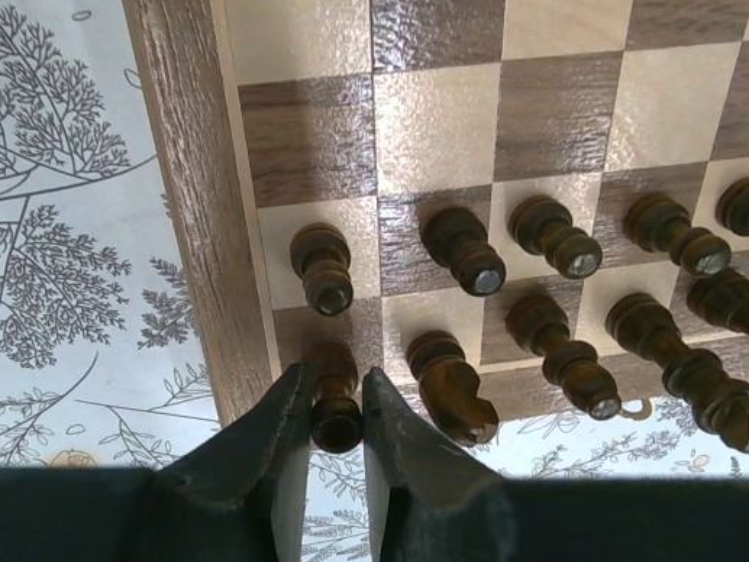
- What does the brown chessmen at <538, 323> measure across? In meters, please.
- about 0.013 m
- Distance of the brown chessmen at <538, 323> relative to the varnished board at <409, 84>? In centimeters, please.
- about 7.6 cm
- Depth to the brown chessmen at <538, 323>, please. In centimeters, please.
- about 16.1 cm
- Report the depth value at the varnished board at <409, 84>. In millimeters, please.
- about 132 mm
